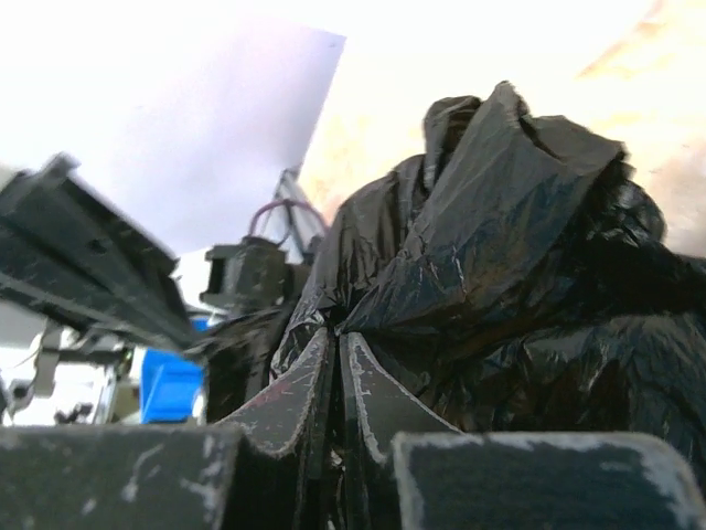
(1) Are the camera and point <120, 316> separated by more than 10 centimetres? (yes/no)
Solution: Yes.
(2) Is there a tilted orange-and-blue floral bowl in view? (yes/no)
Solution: No.
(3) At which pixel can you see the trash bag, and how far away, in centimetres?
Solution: <501, 232>, 15.5 centimetres
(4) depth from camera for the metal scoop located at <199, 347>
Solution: I can't answer that: there isn't a metal scoop in the photo.
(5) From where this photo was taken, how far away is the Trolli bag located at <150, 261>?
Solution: I can't answer that: there isn't a Trolli bag in the photo.
